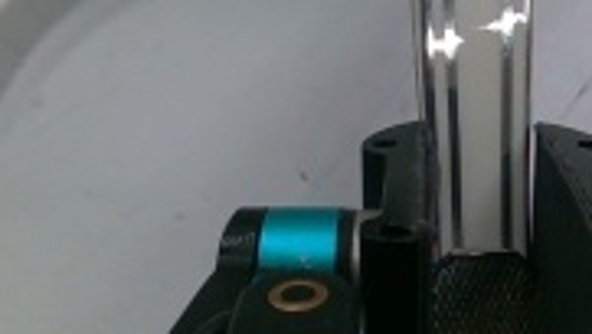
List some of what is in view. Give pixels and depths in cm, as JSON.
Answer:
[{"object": "keychain strap", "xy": [466, 18], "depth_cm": 8.7}]

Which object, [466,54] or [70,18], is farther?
[70,18]

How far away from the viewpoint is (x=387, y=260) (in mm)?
74

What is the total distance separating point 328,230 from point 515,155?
2.6cm

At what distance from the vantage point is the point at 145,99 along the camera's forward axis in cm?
18.2

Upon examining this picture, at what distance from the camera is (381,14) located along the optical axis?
176mm

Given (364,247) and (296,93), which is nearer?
(364,247)

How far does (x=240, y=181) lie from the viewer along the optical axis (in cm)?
16.9

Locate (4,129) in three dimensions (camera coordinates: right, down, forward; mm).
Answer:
(-70, -9, 187)

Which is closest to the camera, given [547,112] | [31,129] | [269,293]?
[269,293]

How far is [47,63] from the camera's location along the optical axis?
0.191 m

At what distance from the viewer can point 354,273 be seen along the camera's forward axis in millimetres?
80

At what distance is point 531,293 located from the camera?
0.286 feet

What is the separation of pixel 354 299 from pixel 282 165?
0.331ft

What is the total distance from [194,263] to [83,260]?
1.02 inches

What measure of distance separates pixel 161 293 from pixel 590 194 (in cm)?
11.0

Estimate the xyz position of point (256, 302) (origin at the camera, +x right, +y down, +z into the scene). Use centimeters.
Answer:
(-0.3, 1.3, 6.9)

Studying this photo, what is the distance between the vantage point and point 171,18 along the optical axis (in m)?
0.188
